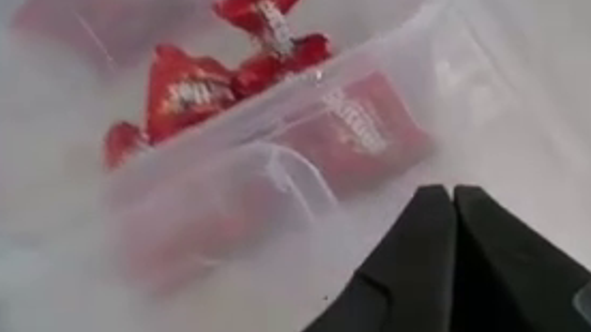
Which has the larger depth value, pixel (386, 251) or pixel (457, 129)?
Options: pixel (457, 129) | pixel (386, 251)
pixel (457, 129)

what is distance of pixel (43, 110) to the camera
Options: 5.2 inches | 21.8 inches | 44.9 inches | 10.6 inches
21.8 inches

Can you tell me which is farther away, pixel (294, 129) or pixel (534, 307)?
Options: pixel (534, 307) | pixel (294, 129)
pixel (294, 129)

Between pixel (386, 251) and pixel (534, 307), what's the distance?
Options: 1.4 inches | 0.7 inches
0.7 inches

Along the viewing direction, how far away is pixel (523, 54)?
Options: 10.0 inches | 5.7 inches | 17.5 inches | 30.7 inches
17.5 inches

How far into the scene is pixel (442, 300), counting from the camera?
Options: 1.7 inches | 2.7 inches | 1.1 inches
2.7 inches

